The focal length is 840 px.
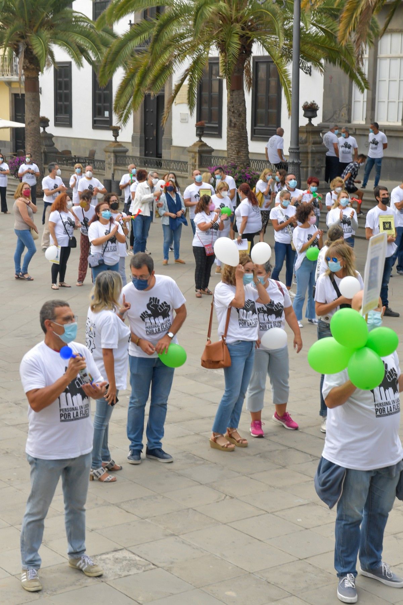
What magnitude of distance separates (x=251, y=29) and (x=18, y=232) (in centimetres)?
769

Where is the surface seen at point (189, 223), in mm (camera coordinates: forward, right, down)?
(22969, -326, -2161)

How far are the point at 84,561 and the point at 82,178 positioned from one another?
47.6ft

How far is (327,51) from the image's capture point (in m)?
19.5

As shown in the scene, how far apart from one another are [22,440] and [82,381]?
9.39 ft

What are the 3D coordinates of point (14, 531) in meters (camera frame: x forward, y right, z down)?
(5.76, -1.28, 1.57)

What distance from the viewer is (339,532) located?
4832 mm

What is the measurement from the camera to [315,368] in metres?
4.76

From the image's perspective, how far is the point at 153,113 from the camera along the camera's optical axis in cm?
3366

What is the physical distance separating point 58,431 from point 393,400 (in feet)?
6.40

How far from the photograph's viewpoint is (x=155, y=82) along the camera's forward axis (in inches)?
765

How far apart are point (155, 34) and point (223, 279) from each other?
1327 cm

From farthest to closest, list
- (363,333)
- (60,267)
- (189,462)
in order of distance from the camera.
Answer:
1. (60,267)
2. (189,462)
3. (363,333)

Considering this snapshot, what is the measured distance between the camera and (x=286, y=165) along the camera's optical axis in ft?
74.4

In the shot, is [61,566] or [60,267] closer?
[61,566]

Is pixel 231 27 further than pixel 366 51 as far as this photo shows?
No

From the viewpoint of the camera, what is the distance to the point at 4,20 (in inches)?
1062

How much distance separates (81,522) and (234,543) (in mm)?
1102

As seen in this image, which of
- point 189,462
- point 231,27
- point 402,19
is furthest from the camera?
point 402,19

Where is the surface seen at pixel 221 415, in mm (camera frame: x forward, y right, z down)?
(7328, 174, 982)

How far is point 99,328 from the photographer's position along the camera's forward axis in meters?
6.35

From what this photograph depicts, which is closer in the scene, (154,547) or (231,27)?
(154,547)

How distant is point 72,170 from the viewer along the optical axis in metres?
31.5
